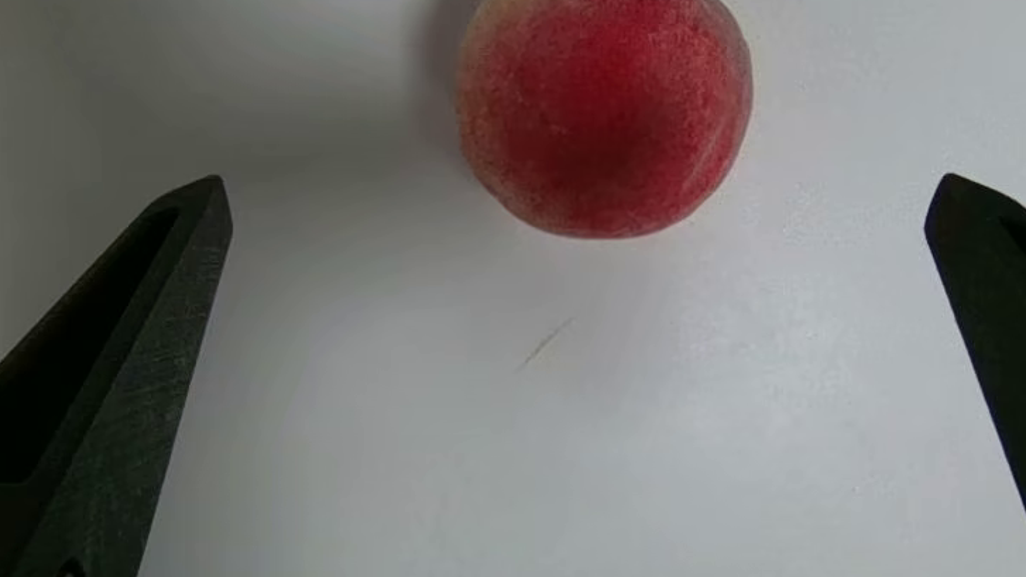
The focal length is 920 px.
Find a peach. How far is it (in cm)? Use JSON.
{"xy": [606, 67], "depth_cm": 19.1}
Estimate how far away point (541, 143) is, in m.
0.200
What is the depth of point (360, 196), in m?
0.266
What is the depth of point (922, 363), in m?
0.276
